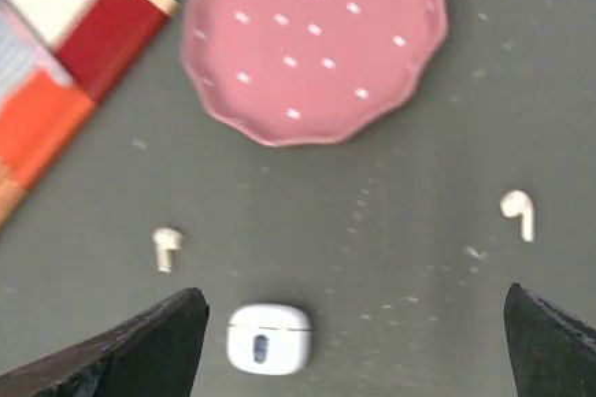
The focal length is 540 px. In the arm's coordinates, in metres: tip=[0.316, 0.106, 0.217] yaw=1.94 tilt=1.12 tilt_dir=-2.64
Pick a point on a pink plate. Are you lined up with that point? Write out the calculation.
Pink plate: at (315, 29)
Where the gripper would land if lowered vertically: (441, 327)
Error right in the image ~ -0.082 m
Error up in the image ~ 0.211 m
Image right, in the arm's axes = (cos(yaw), sin(yaw)) = (cos(1.94), sin(1.94)) = (-0.361, 0.933)
Image up, in the arm's axes = (-sin(yaw), cos(yaw)) = (-0.933, -0.361)
Move = error right * image right + error up * image up = -0.082 * (-0.361, 0.933) + 0.211 * (-0.933, -0.361) = (-0.167, -0.153) m
Goal = tip + move = (0.316, 0.106) + (-0.167, -0.153) = (0.149, -0.047) m
Distance to move = sqrt((-0.167)**2 + (-0.153)**2) = 0.226 m
Lined up (within 0.02 m)? 0.226 >= 0.02, so no
